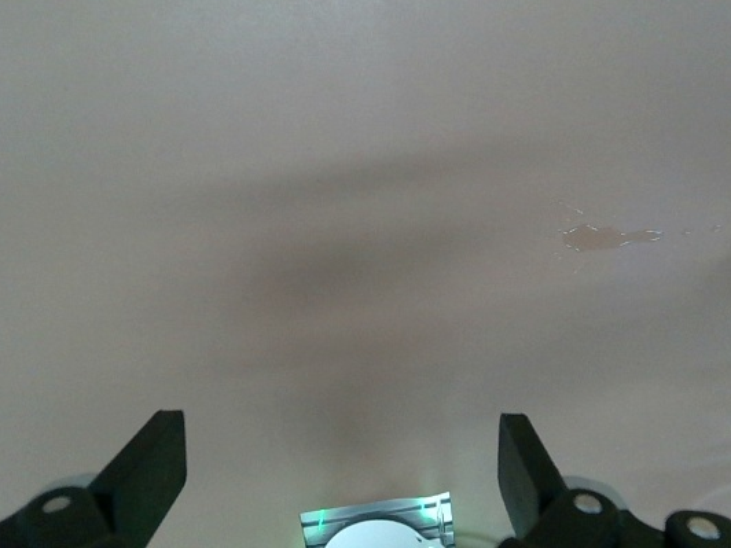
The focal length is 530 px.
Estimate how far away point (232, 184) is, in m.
0.55
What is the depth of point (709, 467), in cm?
69.8
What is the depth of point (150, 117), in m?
0.52
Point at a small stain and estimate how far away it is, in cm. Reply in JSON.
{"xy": [605, 239], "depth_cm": 59.1}
